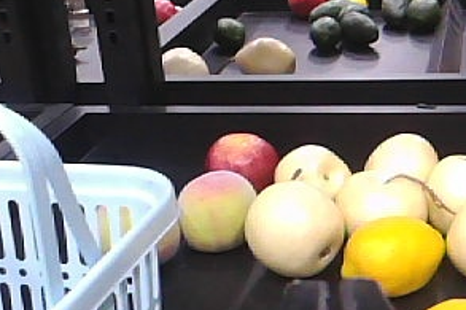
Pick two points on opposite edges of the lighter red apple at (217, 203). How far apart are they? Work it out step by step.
Real span: about 7.7 cm
Edges: (217, 170), (217, 251)
Apparent span = 251 - 170 = 81 px
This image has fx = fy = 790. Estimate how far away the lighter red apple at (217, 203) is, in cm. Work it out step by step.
Depth = focal length * real span / apparent span = 790 * 7.7 / 81 = 75.1 cm
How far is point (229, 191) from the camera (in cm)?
72.9
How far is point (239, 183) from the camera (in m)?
0.744
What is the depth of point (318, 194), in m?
0.684
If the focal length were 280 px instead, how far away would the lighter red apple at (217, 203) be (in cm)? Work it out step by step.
Depth = focal length * real span / apparent span = 280 * 7.7 / 81 = 26.6 cm
